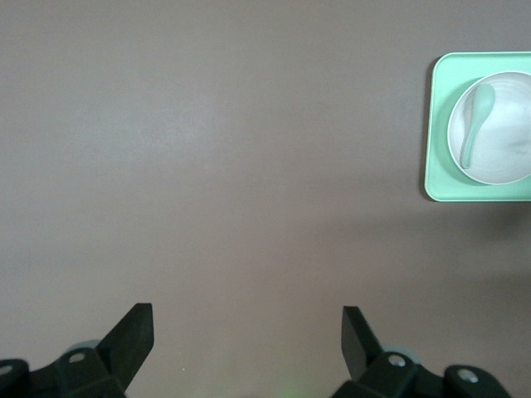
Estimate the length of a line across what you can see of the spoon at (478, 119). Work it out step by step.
Actual size ≈ 14.9 cm
Endpoints: (468, 168), (487, 83)
Size in the image = sqrt((487 - 468)^2 + (168 - 83)^2) = 87 px
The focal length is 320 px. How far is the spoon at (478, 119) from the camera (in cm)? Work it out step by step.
Distance = focal length * actual size / size in the image = 320 * 14.9 / 87 = 54.8 cm
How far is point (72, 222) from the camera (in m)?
0.63
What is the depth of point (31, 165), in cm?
61.5
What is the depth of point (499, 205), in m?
0.61
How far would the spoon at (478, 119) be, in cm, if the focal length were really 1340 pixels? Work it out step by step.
Distance = focal length * actual size / size in the image = 1340 * 14.9 / 87 = 229.5 cm
